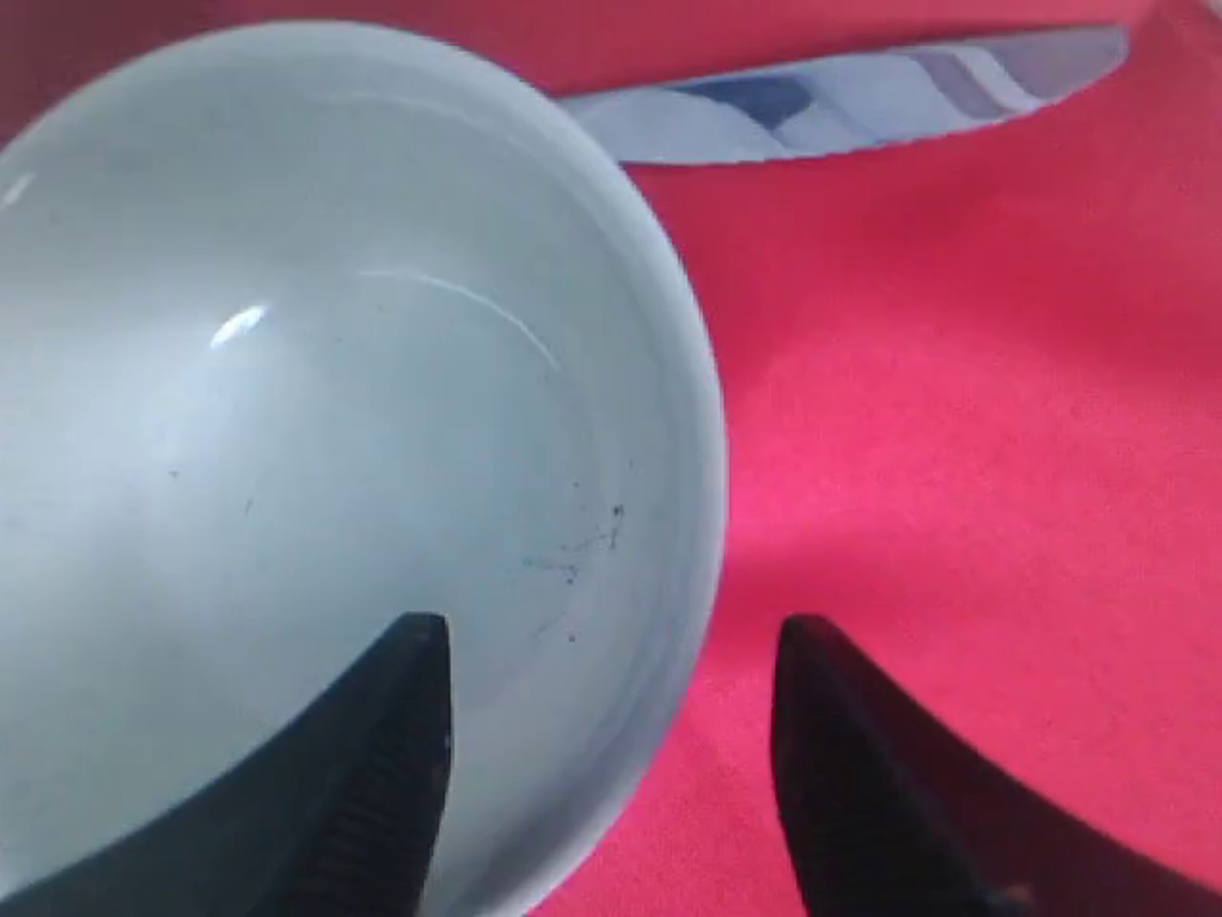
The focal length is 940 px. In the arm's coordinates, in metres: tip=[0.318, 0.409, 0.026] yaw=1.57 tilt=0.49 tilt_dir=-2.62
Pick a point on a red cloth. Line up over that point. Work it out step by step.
Red cloth: at (955, 383)
Spot straight below the gripper: (619, 685)
Offset right in the image ≈ 0.045 m
Offset up in the image ≈ 0.044 m
Image right, in the arm's axes = (cos(yaw), sin(yaw)) = (cos(1.57), sin(1.57)) = (0.001, 1.000)
Image up, in the arm's axes = (-sin(yaw), cos(yaw)) = (-1.000, 0.001)
Move = offset right · image right + offset up · image up = 0.045 · (0.001, 1.000) + 0.044 · (-1.000, 0.001) = (-0.044, 0.045) m
New position = tip + move = (0.318, 0.409) + (-0.044, 0.045) = (0.274, 0.454) m
Distance to move = √((-0.044)² + 0.045²) = 0.063 m
Lined up already (within 0.02 m)? 0.063 ≥ 0.02, so no
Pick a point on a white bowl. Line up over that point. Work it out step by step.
White bowl: at (308, 440)
Spot straight below the gripper: (619, 685)
Offset right in the image ≈ -0.067 m
Offset up in the image ≈ 0.033 m
Image right, in the arm's axes = (cos(yaw), sin(yaw)) = (cos(1.57), sin(1.57)) = (0.001, 1.000)
Image up, in the arm's axes = (-sin(yaw), cos(yaw)) = (-1.000, 0.001)
Move = offset right · image right + offset up · image up = -0.067 · (0.001, 1.000) + 0.033 · (-1.000, 0.001) = (-0.033, -0.067) m
New position = tip + move = (0.318, 0.409) + (-0.033, -0.067) = (0.285, 0.342) m
Distance to move = √((-0.033)² + (-0.067)²) = 0.075 m
Lined up already (within 0.02 m)? 0.075 ≥ 0.02, so no
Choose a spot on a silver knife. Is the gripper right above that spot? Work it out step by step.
Silver knife: at (841, 106)
Spot straight below the gripper: (619, 685)
Offset right in the image ≈ 0.027 m
Offset up in the image ≈ 0.092 m
Image right, in the arm's axes = (cos(yaw), sin(yaw)) = (cos(1.57), sin(1.57)) = (0.001, 1.000)
Image up, in the arm's axes = (-sin(yaw), cos(yaw)) = (-1.000, 0.001)
Move = offset right · image right + offset up · image up = 0.027 · (0.001, 1.000) + 0.092 · (-1.000, 0.001) = (-0.092, 0.027) m
New position = tip + move = (0.318, 0.409) + (-0.092, 0.027) = (0.226, 0.436) m
Distance to move = √((-0.092)² + 0.027²) = 0.096 m
Lined up (within 0.02 m)? 0.096 ≥ 0.02, so no
